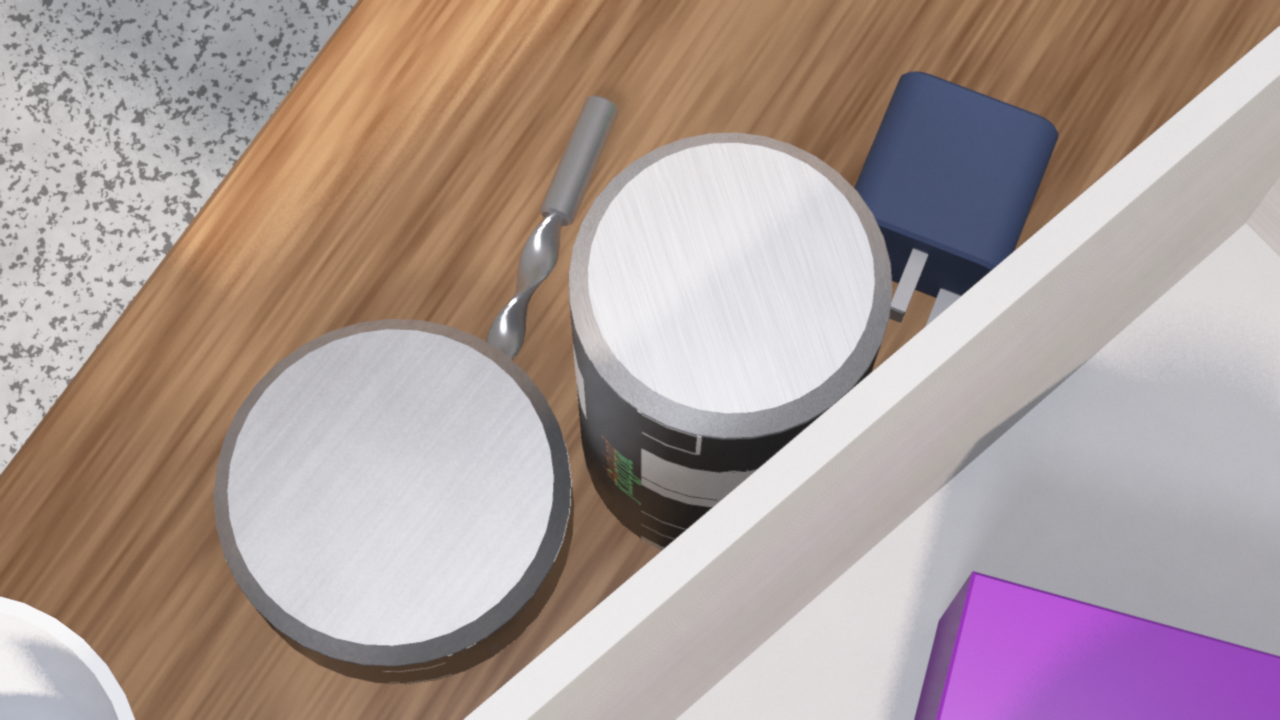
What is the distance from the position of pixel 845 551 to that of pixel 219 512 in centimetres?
14.8

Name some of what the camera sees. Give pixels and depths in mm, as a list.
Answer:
- plug [951, 185]: 553 mm
- can [396, 500]: 529 mm

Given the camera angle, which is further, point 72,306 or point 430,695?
point 72,306

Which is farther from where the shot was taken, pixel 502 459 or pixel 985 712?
pixel 502 459

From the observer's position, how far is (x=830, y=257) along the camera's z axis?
455mm

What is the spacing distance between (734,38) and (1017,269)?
0.216 metres

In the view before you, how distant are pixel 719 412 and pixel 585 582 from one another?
4.95 inches

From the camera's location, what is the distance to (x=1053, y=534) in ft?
1.837

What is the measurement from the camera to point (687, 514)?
51.4 centimetres

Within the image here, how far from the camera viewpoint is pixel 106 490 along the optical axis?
56.6 centimetres

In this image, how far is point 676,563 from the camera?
38.7 centimetres

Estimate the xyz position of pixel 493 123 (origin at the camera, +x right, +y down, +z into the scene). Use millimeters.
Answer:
(-39, -63, 596)

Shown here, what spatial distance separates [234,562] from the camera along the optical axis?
1.730ft

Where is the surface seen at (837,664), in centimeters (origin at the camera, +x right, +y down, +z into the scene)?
(4.8, 7.5, 55.0)

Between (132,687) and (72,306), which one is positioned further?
(72,306)

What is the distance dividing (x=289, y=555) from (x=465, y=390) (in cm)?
5.7

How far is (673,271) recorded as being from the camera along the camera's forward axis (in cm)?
45.4

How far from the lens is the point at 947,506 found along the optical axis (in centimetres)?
56.2
